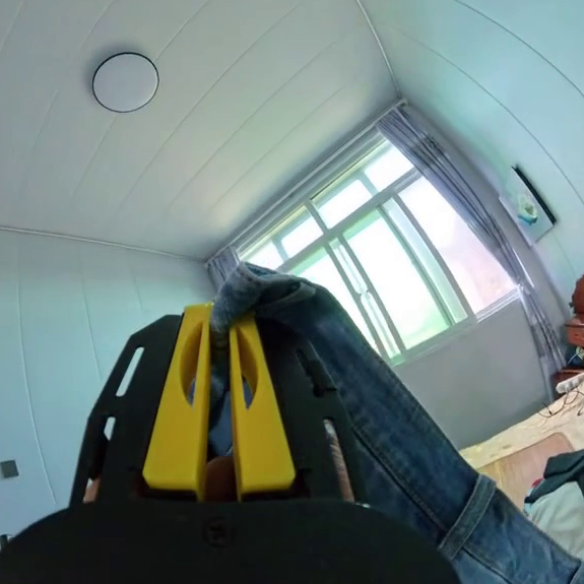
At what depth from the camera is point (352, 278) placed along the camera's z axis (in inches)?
125.12

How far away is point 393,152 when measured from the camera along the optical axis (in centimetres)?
291.8

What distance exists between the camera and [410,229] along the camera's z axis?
112.51 inches

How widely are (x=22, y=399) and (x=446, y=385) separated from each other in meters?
3.659

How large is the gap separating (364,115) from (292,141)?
32.72 inches

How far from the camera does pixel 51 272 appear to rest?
2181 millimetres

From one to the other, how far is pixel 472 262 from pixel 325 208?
172.2 centimetres

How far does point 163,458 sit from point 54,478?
249.6 centimetres

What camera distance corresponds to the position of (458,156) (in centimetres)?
238.3

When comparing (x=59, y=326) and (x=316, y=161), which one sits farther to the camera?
(x=316, y=161)

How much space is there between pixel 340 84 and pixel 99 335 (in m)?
3.247

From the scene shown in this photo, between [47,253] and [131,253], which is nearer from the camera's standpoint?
[47,253]

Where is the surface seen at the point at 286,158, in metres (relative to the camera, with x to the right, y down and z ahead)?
(-0.008, -1.405, 2.889)

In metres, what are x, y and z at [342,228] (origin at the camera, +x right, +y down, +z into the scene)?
(0.576, -0.709, 3.174)

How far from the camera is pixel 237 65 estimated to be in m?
1.713

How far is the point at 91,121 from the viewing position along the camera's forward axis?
60.58 inches

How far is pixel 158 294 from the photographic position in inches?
123.02

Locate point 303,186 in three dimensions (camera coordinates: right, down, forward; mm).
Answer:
(163, -1244, 3305)

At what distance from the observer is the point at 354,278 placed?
316.7 centimetres

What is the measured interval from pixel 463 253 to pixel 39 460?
13.250 feet

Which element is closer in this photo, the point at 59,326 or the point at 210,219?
the point at 59,326
